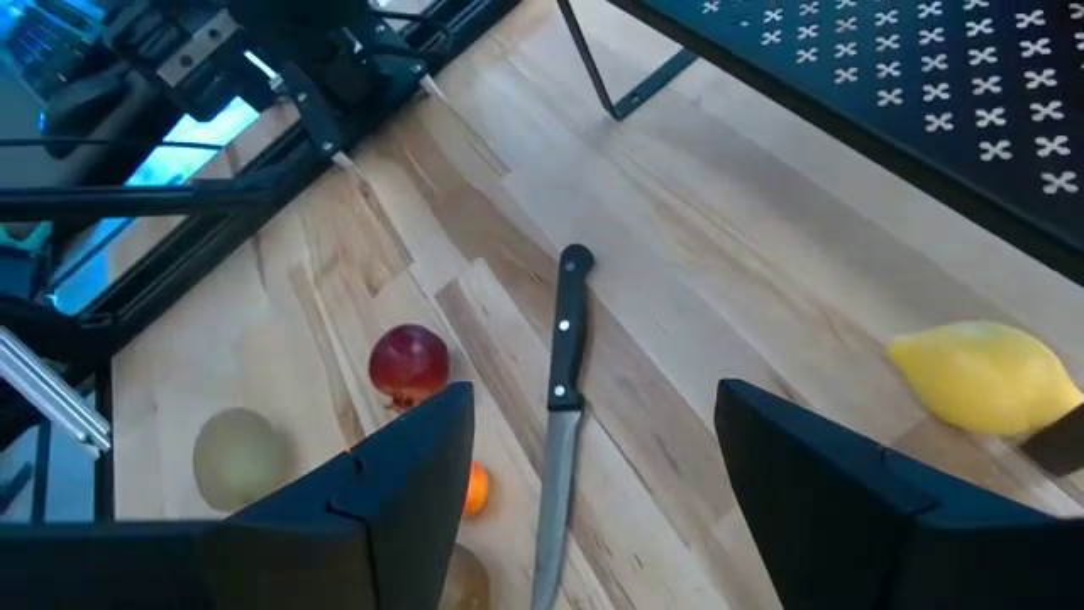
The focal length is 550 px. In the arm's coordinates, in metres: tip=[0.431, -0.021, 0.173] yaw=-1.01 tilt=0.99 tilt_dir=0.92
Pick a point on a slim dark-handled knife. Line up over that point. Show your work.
Slim dark-handled knife: pixel (559, 407)
Where the gripper would land: (765, 531)
Offset right in the picture ≈ -0.095 m
Offset up in the picture ≈ 0.068 m
Picture right, in the arm's axes = (cos(yaw), sin(yaw)) = (cos(-1.01), sin(-1.01)) = (0.532, -0.847)
Picture up, in the arm's axes = (-sin(yaw), cos(yaw)) = (0.847, 0.532)
Move = offset right × picture right + offset up × picture up = -0.095 × (0.532, -0.847) + 0.068 × (0.847, 0.532) = (0.007, 0.117) m
Goal = tip + move = (0.431, -0.021) + (0.007, 0.117) = (0.438, 0.096) m
Length of the move = √(0.007² + 0.117²) = 0.117 m
Lined up to begin with (within 0.02 m)? 0.117 ≥ 0.02, so no
